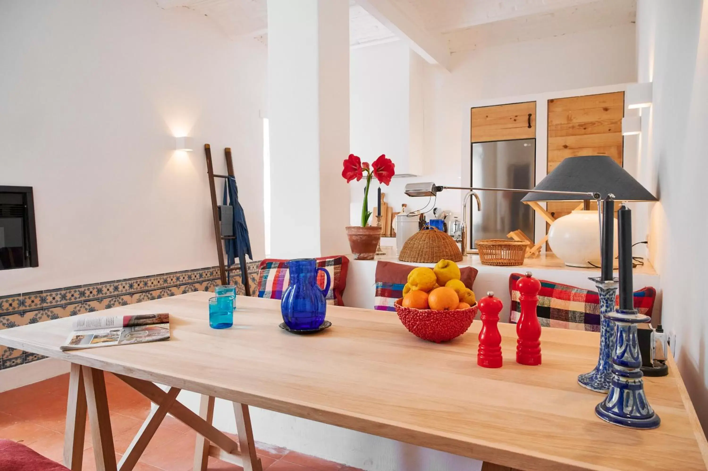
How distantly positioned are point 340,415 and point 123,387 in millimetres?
2900

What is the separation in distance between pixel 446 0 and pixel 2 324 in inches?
178

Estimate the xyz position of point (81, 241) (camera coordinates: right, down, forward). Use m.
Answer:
(-2.11, 0.05, 3.58)

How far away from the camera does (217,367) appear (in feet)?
3.84

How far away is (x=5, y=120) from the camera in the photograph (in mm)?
3111

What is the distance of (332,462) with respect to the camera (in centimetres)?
223

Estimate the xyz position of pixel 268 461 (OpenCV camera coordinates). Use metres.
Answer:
(-0.41, 1.09, 2.24)

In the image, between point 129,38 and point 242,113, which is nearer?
point 129,38

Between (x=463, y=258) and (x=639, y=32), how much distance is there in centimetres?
283

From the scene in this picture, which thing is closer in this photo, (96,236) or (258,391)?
(258,391)

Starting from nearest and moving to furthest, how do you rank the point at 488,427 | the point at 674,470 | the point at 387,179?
1. the point at 674,470
2. the point at 488,427
3. the point at 387,179

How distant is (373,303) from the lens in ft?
8.30

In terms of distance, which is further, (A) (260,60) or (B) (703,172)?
(A) (260,60)

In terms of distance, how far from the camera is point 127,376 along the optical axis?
4.92 ft

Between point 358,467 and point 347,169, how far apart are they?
152 cm

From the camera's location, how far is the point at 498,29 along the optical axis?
5023 mm

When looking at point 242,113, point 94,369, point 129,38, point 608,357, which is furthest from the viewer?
point 242,113

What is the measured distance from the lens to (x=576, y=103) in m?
4.23

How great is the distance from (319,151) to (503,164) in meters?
2.50

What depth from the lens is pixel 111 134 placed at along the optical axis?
380 cm

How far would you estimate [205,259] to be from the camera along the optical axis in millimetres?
4734

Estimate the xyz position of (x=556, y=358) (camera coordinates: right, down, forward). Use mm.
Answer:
(521, 317, 1190)

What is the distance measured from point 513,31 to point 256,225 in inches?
141
